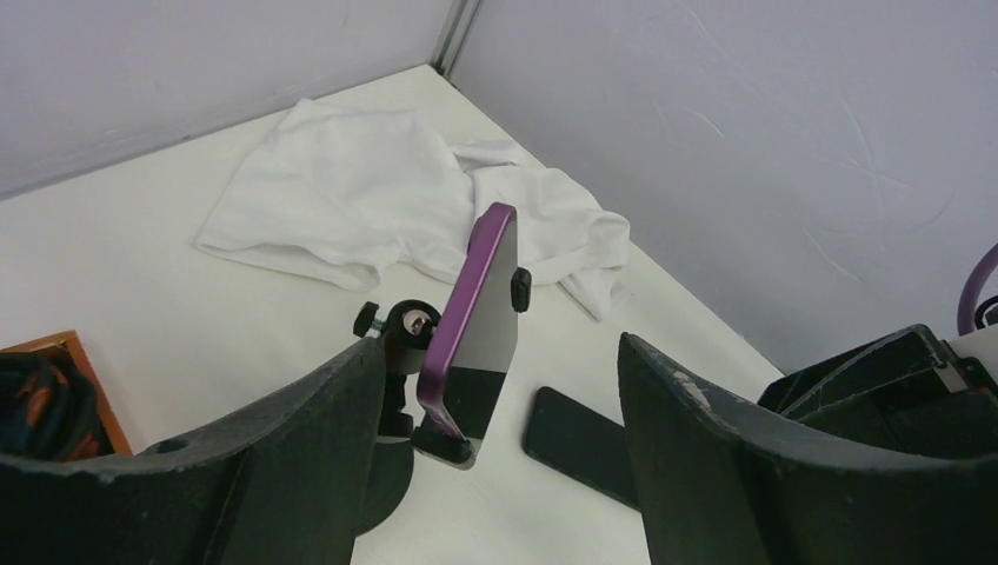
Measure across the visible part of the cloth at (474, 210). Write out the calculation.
True size ≈ 42.6 cm
Edge pixels: (230, 182), (628, 229)
Size in the image = √((628 - 230)² + (229 - 182)²) = 401 px
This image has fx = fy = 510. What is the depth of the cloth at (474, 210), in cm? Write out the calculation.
Depth = focal length · true size / size in the image = 510 · 42.6 / 401 = 54.2 cm
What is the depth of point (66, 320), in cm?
34.4
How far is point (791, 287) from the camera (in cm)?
68.7
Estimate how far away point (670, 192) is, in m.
0.70
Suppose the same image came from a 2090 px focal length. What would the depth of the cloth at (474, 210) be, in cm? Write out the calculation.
Depth = focal length · true size / size in the image = 2090 · 42.6 / 401 = 222.0 cm
